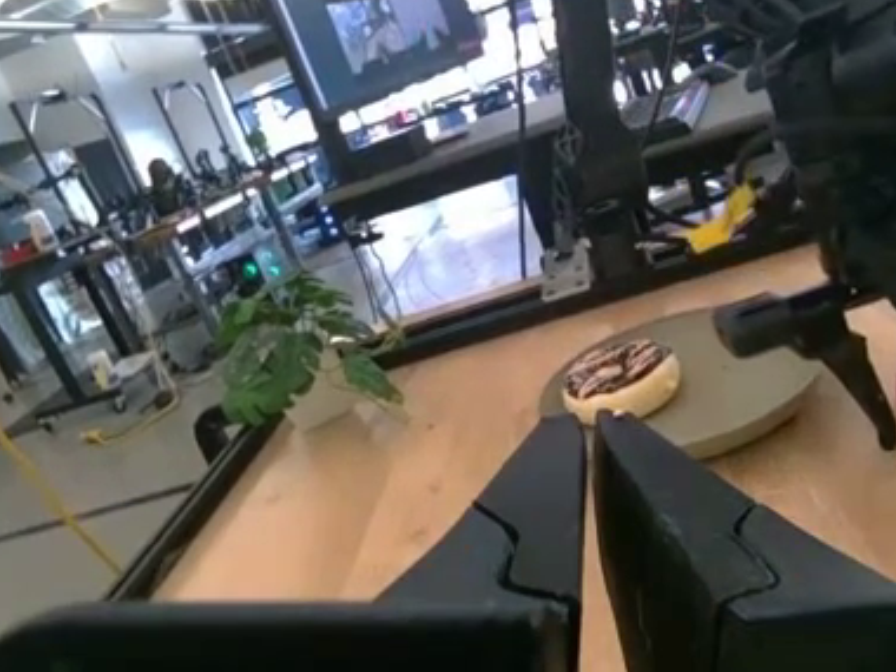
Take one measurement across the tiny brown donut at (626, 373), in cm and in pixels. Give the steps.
Physical size ≈ 8.0 cm
Edge pixels: (564, 388), (679, 373)
Size in the image = √((679 - 564)² + (388 - 373)²) = 116 px
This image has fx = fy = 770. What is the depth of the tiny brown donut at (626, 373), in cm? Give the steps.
Depth = focal length × physical size / size in the image = 770 × 8.0 / 116 = 53.1 cm
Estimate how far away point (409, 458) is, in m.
0.58
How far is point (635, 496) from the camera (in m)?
0.08
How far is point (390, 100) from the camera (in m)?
1.31
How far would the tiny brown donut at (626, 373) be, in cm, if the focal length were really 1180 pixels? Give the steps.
Depth = focal length × physical size / size in the image = 1180 × 8.0 / 116 = 81.4 cm
